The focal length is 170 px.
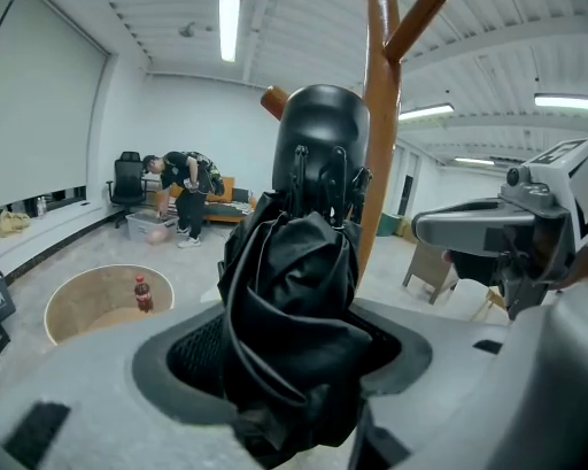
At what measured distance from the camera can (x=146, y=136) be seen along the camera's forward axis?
2.213m

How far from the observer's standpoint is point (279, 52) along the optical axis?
1.706 metres

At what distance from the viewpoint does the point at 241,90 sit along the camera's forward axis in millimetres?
2525

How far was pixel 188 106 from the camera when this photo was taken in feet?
7.609

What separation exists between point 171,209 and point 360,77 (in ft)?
12.217

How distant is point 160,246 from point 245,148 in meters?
2.280

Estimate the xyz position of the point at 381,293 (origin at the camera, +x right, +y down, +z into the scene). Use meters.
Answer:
(1.007, 0.689, 1.876)

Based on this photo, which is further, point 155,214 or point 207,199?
point 207,199

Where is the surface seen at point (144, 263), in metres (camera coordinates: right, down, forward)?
(-1.517, 0.337, 1.428)

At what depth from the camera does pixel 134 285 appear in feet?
2.436

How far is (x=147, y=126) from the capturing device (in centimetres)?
216.1

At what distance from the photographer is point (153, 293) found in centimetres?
71.6

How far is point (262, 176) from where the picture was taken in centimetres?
327.9

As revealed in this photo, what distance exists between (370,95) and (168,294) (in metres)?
0.960

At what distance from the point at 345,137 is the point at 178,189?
3425mm

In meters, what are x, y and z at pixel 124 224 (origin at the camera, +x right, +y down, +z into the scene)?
(-2.582, -0.083, 1.984)

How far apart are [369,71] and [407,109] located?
418.2cm

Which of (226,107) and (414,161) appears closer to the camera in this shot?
(226,107)

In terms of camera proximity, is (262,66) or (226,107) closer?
(262,66)

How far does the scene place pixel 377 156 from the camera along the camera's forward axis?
12.2 centimetres

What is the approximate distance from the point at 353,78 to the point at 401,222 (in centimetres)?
375.0
